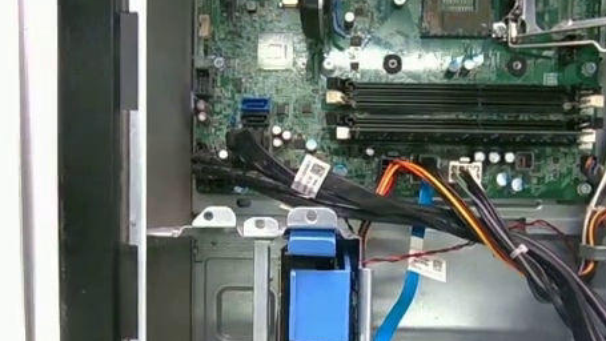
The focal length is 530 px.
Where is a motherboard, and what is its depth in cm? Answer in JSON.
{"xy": [357, 43], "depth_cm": 32.1}
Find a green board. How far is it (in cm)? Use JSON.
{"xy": [256, 52], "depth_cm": 32.3}
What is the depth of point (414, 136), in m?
0.31
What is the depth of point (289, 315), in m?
0.19
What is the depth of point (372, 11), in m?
0.32
